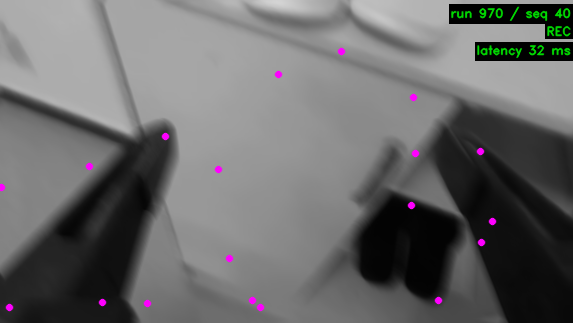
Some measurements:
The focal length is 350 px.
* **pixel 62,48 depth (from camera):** 80 cm
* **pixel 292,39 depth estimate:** 22 cm
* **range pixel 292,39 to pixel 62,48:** 80 cm
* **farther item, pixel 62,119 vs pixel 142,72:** pixel 62,119
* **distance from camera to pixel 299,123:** 28 cm
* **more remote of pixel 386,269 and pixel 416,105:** pixel 386,269
